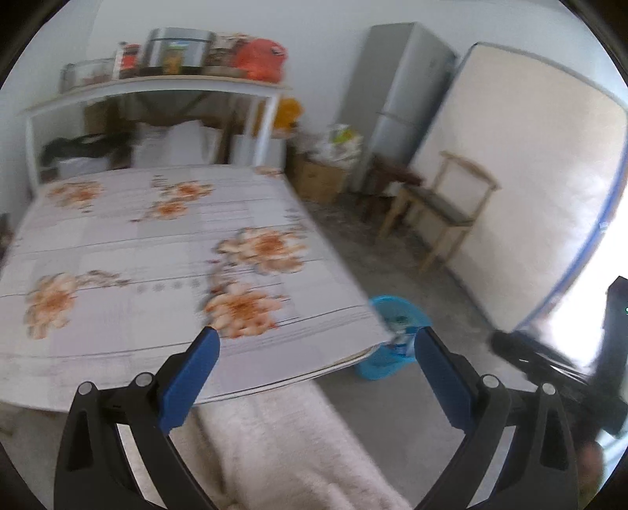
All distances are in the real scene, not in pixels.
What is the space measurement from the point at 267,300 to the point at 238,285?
0.043m

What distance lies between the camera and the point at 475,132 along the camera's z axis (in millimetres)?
1214

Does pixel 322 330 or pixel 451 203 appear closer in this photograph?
pixel 322 330

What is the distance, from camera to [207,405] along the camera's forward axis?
0.622 feet

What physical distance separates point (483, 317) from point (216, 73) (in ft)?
6.024

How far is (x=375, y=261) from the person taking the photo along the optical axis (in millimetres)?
1319

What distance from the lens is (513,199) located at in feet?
3.427

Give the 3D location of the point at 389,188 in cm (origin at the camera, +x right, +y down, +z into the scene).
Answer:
(49.6, -50.3, 148.0)

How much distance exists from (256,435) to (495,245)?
5.146 feet

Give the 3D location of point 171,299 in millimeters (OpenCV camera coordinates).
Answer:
(-167, 41, 245)

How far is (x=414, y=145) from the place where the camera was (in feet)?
5.756

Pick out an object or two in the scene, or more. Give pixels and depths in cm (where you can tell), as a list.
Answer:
- floral-cloth table [157, 267]: 27.2 cm
- basket [393, 341]

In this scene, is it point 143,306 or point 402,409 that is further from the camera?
point 402,409

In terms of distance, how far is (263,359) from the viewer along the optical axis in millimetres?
229

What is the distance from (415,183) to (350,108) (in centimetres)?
102.2

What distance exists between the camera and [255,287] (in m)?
0.300

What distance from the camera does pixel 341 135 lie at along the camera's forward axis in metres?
1.825

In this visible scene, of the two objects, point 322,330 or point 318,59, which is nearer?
point 322,330
